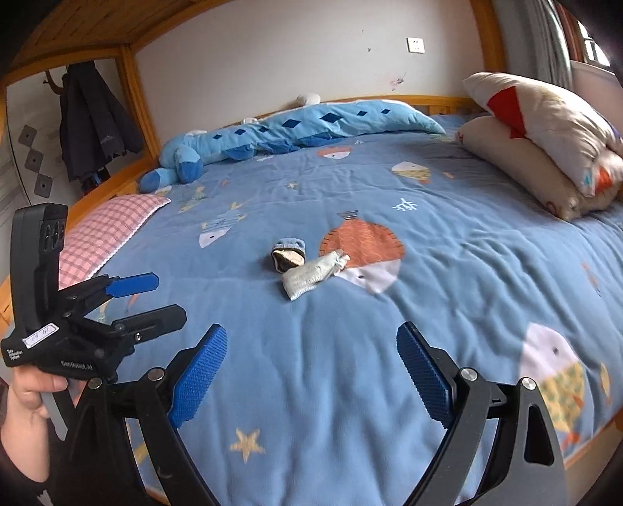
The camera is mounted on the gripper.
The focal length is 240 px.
What's the range from the camera to the bed at (448, 273) in cm? A rough figure will do. Say it as you would aloud.
twenty-eight centimetres

What's the range from the camera to the long blue plush toy at (296, 129) in cm? A rough figure will do. Say it as you would aloud.
ninety-two centimetres

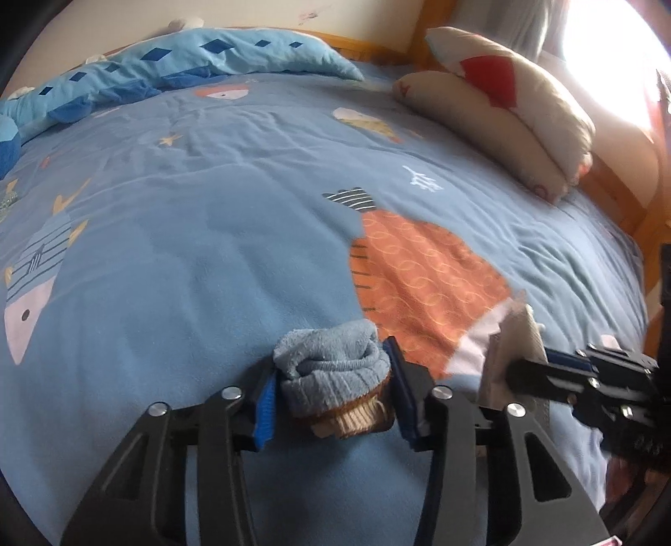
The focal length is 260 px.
What's the range from the camera to the rolled sock at (327, 361) in cm? A rough figure will do. Say it as you would aloud.
nine centimetres

What's the range from the camera to the surface at (179, 252) in cm? A rough figure will do. Say it as you would aloud.
fifteen centimetres

